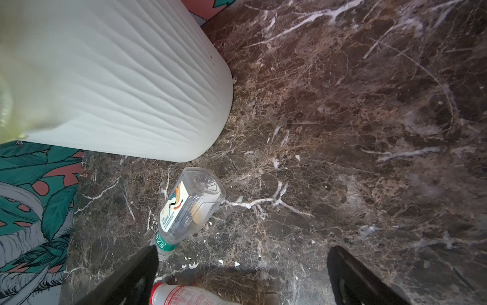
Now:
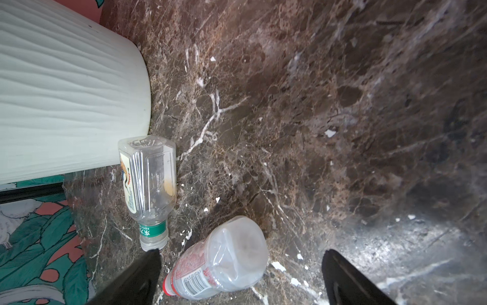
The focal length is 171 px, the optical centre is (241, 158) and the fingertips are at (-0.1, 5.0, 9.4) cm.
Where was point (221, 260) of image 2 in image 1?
out of view
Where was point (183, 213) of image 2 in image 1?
[198, 245]
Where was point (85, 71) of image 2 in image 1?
[190, 101]
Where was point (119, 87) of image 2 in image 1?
[205, 118]
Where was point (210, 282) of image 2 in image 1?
out of view
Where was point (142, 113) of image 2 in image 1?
[208, 141]
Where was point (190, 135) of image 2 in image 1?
[241, 193]
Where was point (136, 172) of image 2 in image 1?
[187, 207]
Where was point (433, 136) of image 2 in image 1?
out of view
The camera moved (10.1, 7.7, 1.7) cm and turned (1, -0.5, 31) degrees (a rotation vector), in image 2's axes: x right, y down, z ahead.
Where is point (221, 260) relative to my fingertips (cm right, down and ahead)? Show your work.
Match in image 1: out of view, so can't triangulate
Estimated depth ≈ 14.3 cm
Right of the camera ≈ -1.6 cm
Down from the camera ≈ 8.0 cm
From the fingertips = (right, down, depth) − fingertips = (-1.6, 8.0, 14.3) − (-0.1, 5.0, 9.4) = (-1.5, 3.0, 4.9) cm
If I closed now, would that point be between the fingertips? no
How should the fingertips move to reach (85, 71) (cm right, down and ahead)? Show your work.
Match in image 1: (190, 101)
Lens distortion: small
With the camera's turn undone = (190, 101) rotated by (-1, 0.5, -31) degrees = (171, 138)
Parallax in x = 171 − 85 = 86 px
Pixels from centre = 171 − 241 = -70 px
Depth = (focal length × move right − pixels from centre × move ahead) ÷ parallax = (171 × 10.1 − (-70) × 1.7) ÷ 86 = (1727.1 − (-119)) ÷ 86 = 1846.1 ÷ 86 = 21.5 cm
Right of the camera ≈ -19.7 cm
Down from the camera ≈ -10.3 cm
From the fingertips = (right, down, depth) − fingertips = (-19.7, -10.3, 21.5) − (-0.1, 5.0, 9.4) = (-19.6, -15.3, 12.1) cm
If I closed now, would that point be between the fingertips? no
